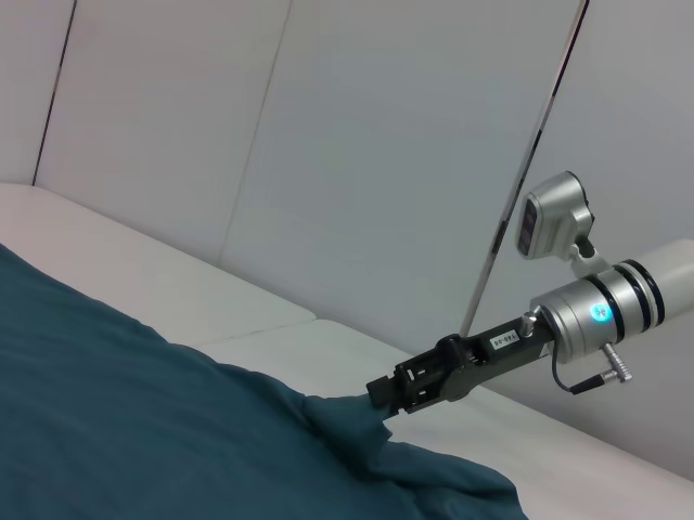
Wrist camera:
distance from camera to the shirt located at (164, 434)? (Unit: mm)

448 millimetres

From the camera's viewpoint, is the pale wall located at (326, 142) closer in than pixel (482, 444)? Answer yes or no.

No

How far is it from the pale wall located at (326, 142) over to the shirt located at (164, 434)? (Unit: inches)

20.3 inches

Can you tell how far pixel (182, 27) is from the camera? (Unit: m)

0.959 metres

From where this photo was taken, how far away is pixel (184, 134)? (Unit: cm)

96.8 centimetres

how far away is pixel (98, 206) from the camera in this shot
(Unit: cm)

104.6 centimetres

